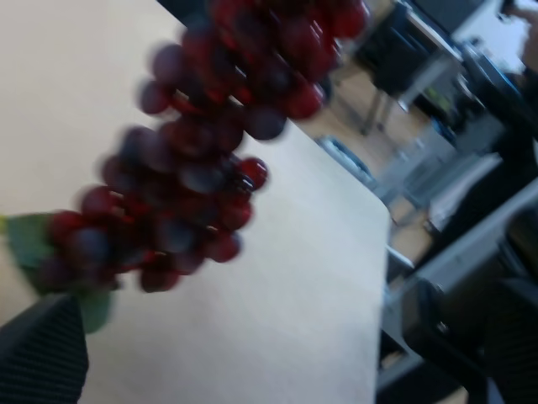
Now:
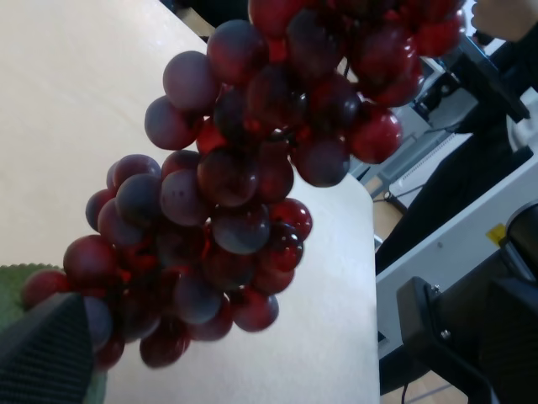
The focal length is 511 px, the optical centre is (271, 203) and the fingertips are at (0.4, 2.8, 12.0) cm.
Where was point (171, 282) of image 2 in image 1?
[154, 219]
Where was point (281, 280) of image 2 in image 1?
[240, 218]
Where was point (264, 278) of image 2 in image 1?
[226, 217]
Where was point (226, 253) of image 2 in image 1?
[192, 194]
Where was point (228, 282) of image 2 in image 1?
[196, 218]
